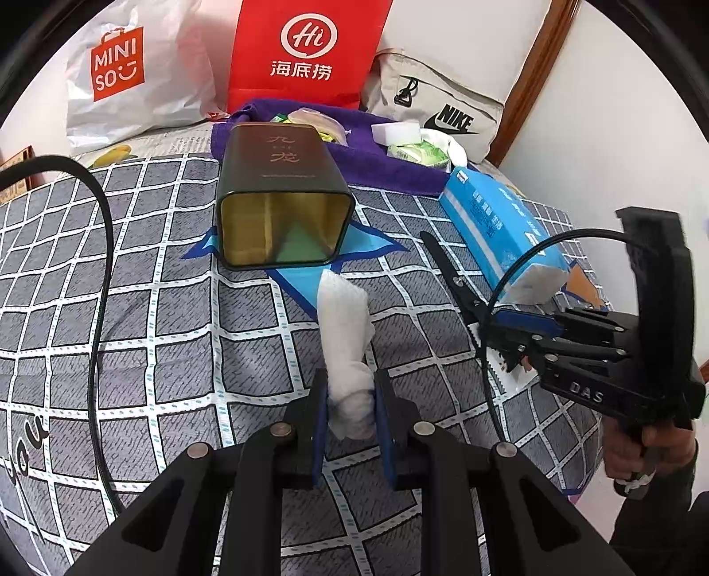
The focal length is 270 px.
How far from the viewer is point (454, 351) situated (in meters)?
0.174

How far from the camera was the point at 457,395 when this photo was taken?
156 millimetres

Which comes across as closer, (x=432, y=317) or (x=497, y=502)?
(x=497, y=502)

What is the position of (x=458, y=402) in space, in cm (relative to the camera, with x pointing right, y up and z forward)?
(6.8, -5.9, 15.3)

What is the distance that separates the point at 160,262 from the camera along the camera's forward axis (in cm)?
14.9

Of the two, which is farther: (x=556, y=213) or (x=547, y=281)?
(x=556, y=213)

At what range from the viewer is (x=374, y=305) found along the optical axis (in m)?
0.179

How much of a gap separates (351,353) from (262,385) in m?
0.050

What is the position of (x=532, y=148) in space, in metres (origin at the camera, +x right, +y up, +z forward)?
(0.529, 0.460, 0.552)

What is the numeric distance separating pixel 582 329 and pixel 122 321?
310 mm

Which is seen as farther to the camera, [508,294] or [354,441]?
[508,294]

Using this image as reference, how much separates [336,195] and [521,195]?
568 mm

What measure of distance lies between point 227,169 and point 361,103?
0.415 metres

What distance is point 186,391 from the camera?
111mm

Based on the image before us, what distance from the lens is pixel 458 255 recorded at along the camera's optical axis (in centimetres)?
25.1

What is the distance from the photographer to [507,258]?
8.13 inches

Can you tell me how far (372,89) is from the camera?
37.8cm
